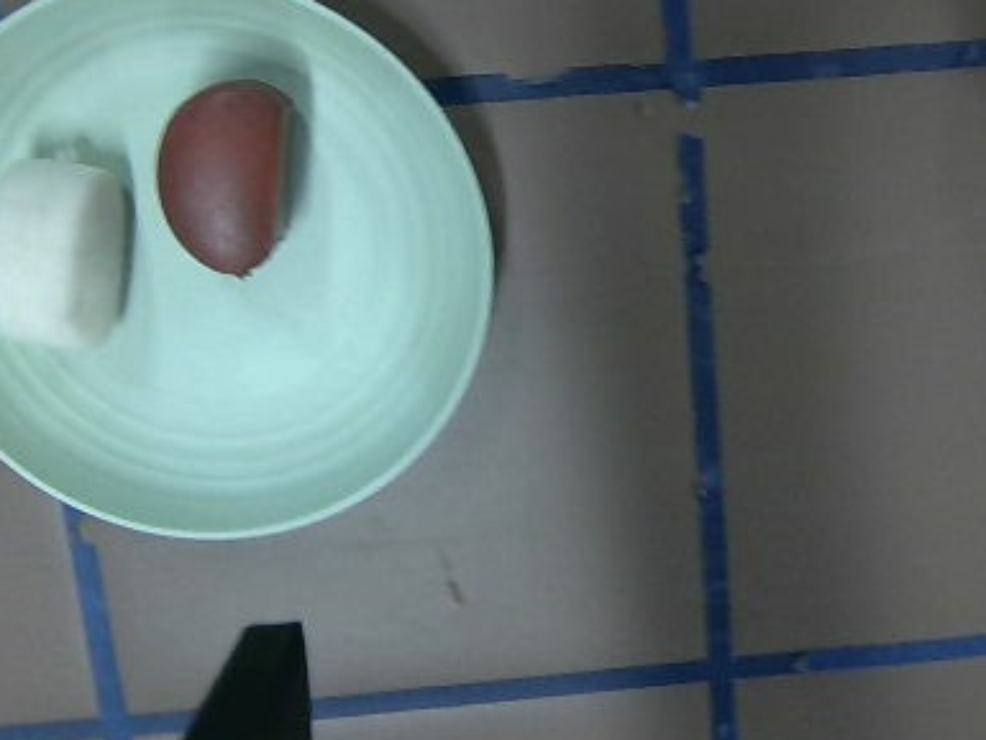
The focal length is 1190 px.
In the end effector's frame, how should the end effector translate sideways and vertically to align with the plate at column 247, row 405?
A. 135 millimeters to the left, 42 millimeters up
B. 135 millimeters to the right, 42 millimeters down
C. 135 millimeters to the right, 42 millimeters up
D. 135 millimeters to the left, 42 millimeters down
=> D.
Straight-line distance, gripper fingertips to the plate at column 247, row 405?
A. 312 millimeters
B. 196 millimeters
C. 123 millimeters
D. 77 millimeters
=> A.
